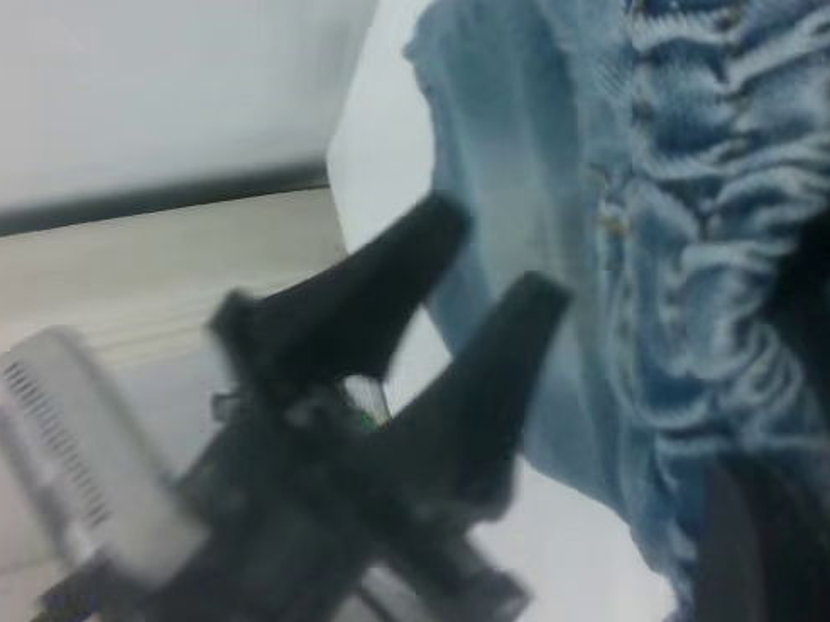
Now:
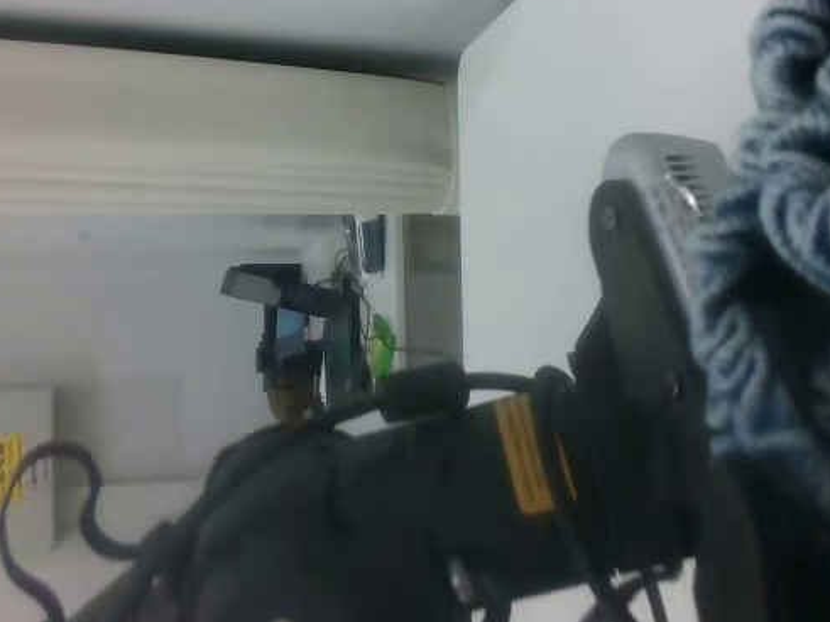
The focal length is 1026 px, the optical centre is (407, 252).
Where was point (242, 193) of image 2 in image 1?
[160, 338]
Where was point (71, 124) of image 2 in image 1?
out of view
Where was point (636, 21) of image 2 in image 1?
[422, 113]
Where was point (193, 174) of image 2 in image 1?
[107, 334]
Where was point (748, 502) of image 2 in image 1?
on the gripper
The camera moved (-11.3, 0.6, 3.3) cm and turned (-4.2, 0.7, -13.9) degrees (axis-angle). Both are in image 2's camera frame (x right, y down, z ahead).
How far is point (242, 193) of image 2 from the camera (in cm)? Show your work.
Match in image 1: (160, 338)
Lens distortion: small
Without the rotation = (160, 338) rotated by (4.2, -0.7, 13.9) degrees = (143, 200)
Parallax in x = 143 - 242 = -99 px
Pixels from centre = 143 - 407 = -264 px
Depth = (focal length · move right - pixels from centre · move ahead) / parallax = (1026 · (-11.3) - (-264) · 3.3) / (-99) = (-11593.8 - (-871.2)) / (-99) = -10722.6 / (-99) = 108.3 cm
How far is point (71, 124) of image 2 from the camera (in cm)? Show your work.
Match in image 1: out of view, so can't triangulate
Depth by eye ≈ 99.1 cm
